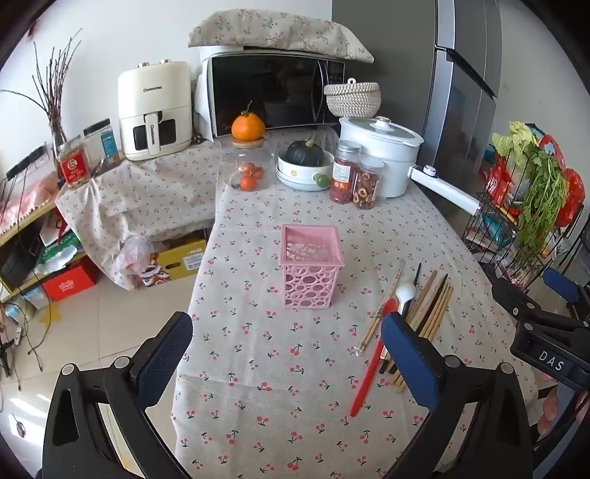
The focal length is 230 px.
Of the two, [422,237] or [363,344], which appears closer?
[363,344]

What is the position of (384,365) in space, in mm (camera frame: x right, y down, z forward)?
(126, 155, 251)

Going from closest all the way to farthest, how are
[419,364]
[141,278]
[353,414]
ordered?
[419,364] → [353,414] → [141,278]

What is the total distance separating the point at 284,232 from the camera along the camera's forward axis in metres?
0.302

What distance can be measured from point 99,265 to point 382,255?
2.832 feet

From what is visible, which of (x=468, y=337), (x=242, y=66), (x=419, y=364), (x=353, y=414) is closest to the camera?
(x=419, y=364)

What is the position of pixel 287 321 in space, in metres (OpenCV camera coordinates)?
(-0.002, 0.105, 0.313)

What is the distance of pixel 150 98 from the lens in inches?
16.89

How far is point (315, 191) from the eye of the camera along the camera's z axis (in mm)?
581

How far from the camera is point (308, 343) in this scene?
28.7 centimetres

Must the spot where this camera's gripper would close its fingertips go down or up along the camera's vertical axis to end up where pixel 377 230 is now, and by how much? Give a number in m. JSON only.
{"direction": "up", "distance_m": 0.076}

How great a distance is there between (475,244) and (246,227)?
671 millimetres

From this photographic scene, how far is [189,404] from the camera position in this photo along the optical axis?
0.208 meters

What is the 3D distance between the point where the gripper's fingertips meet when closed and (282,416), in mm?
180

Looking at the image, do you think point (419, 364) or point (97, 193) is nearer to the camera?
point (419, 364)

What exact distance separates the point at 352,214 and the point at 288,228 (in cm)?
25.4

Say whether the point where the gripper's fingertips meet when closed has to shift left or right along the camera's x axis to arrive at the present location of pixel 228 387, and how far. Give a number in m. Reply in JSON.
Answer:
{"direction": "left", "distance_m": 0.074}

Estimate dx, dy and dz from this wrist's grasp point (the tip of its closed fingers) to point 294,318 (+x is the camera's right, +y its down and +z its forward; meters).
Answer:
(0.010, 0.067, 0.187)

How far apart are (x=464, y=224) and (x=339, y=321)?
1.187m

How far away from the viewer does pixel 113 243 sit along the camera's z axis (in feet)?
1.938

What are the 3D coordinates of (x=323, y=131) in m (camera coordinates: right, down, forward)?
(0.137, -0.452, 0.781)

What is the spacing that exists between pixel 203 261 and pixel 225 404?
25.6cm

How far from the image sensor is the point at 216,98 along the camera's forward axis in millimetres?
489

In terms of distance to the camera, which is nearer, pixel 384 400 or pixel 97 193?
pixel 384 400

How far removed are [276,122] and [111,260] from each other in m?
0.722

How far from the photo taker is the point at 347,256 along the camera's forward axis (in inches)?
16.41

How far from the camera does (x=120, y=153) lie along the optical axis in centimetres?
51.2
